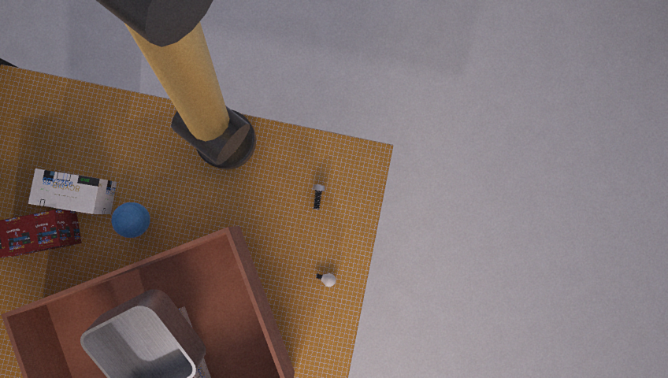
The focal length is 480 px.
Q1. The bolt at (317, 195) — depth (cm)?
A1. About 93.2 cm

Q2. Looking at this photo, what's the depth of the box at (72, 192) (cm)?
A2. About 86.2 cm

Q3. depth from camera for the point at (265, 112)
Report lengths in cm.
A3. About 167.1 cm

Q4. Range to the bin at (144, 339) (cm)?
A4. About 84.7 cm

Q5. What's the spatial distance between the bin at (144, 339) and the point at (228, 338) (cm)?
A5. About 15.4 cm

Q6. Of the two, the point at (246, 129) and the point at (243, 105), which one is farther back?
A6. The point at (243, 105)

